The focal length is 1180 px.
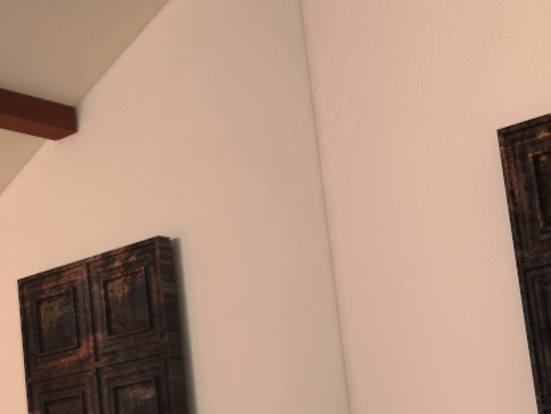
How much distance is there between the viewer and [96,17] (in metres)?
2.65

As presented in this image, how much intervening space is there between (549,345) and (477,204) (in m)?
0.42

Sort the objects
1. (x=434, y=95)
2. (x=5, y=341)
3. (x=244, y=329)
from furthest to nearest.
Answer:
(x=434, y=95)
(x=244, y=329)
(x=5, y=341)

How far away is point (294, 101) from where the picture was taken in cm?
310

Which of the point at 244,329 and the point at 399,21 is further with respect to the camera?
the point at 399,21

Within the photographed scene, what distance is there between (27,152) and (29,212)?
0.40ft

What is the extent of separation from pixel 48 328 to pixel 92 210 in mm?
288

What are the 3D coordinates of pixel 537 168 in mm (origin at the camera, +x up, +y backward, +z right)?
(87, -2611, 580)

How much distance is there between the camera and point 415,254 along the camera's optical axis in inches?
112

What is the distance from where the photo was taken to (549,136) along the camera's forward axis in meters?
2.59

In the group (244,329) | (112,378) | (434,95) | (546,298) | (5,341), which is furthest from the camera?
(434,95)

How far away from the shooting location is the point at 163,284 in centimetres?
255

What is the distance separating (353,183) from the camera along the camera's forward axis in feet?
9.91

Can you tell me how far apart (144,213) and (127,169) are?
0.32 feet

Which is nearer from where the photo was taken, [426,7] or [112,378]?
[112,378]

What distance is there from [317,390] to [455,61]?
0.86 meters

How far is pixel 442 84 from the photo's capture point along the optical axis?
289 centimetres

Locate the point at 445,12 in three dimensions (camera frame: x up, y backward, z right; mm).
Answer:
(470, -2928, 415)

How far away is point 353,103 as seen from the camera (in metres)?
3.07

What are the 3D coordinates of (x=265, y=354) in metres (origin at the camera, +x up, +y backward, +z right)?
(-0.34, -2.73, -0.02)

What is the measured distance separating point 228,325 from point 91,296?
1.26 feet

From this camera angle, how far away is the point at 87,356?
2342mm

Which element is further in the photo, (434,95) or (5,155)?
(434,95)
